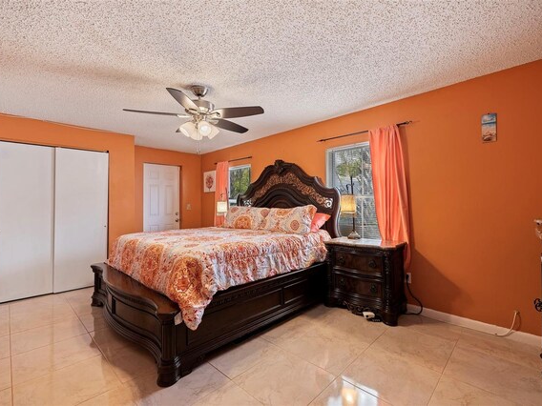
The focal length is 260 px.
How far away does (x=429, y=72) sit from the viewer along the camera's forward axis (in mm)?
2437

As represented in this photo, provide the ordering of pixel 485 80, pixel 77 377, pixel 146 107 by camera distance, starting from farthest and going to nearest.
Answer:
pixel 146 107 → pixel 485 80 → pixel 77 377

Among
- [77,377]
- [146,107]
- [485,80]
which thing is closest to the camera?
[77,377]

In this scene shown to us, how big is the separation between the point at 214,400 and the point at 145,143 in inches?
186

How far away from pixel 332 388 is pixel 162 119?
3.73m

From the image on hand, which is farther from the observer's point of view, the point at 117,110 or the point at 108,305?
the point at 117,110

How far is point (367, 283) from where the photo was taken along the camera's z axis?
2807 millimetres

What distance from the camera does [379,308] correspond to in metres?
2.70

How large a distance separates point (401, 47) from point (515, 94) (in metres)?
1.26

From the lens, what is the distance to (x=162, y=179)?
5673mm

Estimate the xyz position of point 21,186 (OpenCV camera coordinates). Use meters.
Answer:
(-3.38, -0.23, 3.58)

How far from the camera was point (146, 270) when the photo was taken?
7.67ft

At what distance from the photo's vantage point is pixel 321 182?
375cm

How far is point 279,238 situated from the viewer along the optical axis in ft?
9.38

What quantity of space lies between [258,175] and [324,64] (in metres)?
2.75

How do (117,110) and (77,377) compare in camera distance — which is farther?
(117,110)

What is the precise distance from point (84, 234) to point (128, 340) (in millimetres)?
2442

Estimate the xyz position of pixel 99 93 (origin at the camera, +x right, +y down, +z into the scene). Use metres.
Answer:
(-1.89, -1.21, 2.90)

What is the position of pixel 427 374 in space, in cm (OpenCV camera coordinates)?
(114, 124, 185)

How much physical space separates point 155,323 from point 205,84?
7.40 feet

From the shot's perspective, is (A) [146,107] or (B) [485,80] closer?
(B) [485,80]

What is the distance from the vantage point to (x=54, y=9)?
1.66 metres

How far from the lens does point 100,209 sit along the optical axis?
13.8 feet
